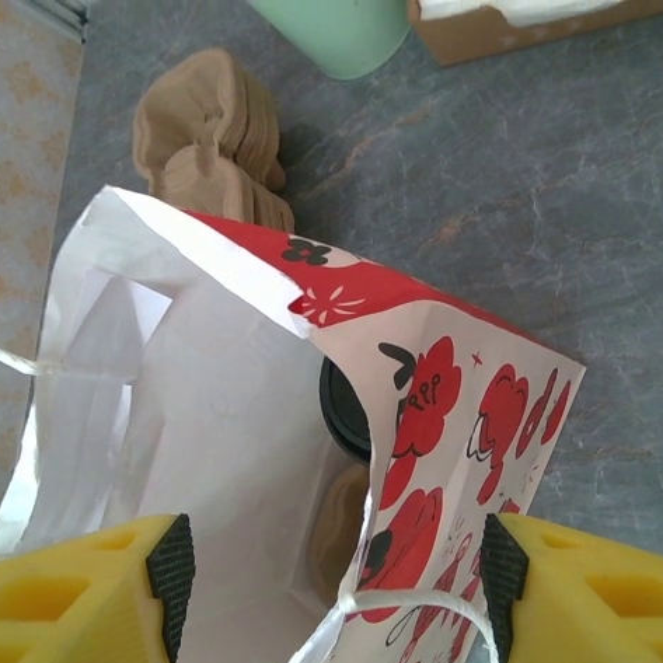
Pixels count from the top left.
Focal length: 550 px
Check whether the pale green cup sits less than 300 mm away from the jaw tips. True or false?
False
